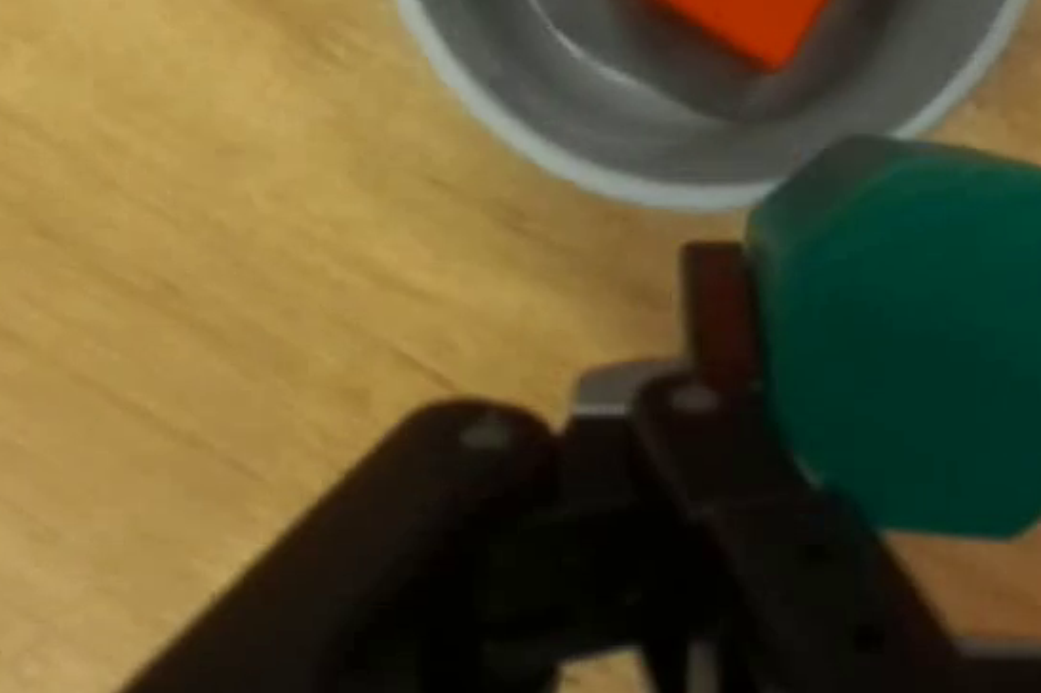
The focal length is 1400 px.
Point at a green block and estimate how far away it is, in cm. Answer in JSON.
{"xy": [958, 299], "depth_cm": 13.6}
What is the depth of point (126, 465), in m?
0.234
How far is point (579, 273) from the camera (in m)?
0.233
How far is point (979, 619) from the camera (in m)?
0.239
